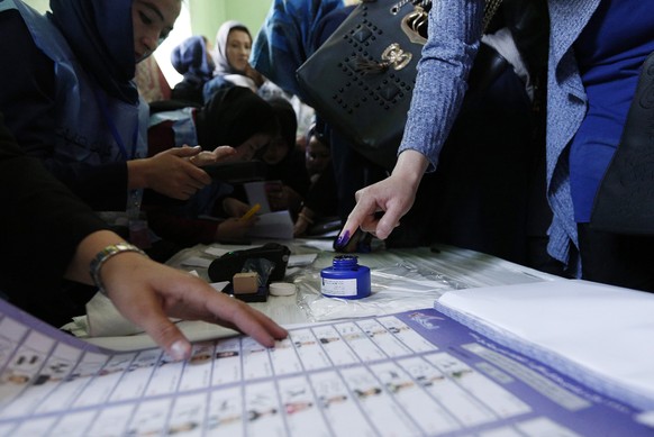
Operator: What is the depth value of the beaded bracelet? A rough figure will do.
Robot: approx. 587mm
